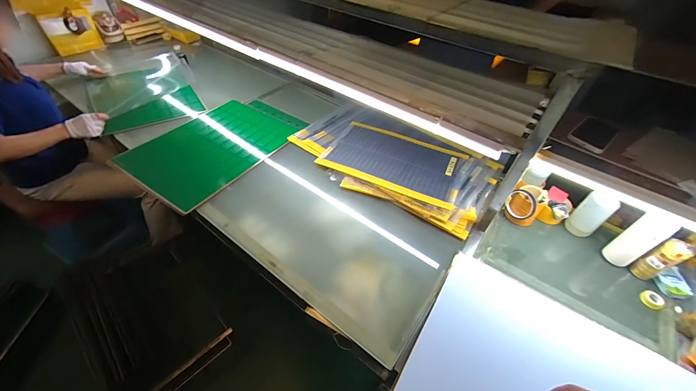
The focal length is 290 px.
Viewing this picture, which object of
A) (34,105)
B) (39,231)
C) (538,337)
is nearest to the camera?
(538,337)

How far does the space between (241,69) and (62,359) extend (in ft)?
5.25

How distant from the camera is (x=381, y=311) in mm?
752

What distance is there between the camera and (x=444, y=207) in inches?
36.37

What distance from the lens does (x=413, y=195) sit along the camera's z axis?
0.95 meters

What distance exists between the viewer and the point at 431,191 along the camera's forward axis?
97.8 cm

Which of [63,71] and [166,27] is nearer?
[63,71]

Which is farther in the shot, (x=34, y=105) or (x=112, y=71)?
(x=112, y=71)

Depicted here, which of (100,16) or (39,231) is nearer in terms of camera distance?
(39,231)

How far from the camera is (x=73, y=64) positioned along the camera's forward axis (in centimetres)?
128.0

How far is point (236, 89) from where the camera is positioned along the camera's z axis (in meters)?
1.83

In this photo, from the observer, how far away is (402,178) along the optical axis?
39.64 inches

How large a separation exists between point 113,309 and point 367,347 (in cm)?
88.0

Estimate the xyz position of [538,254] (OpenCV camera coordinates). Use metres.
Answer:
(0.693, 0.215, 1.062)

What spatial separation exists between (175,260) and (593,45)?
159.1cm

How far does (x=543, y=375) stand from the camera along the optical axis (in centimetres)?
93.1

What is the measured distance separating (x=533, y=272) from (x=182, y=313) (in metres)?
1.32

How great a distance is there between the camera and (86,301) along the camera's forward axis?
0.94m

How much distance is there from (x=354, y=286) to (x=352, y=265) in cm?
6.4

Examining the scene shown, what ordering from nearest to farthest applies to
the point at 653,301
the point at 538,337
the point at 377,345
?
the point at 377,345 → the point at 653,301 → the point at 538,337

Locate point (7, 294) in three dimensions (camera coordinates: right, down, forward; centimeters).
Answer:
(-120.9, 35.2, 103.9)

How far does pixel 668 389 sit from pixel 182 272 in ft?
5.17

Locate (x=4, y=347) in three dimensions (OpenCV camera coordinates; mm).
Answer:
(-1196, 531, 1020)
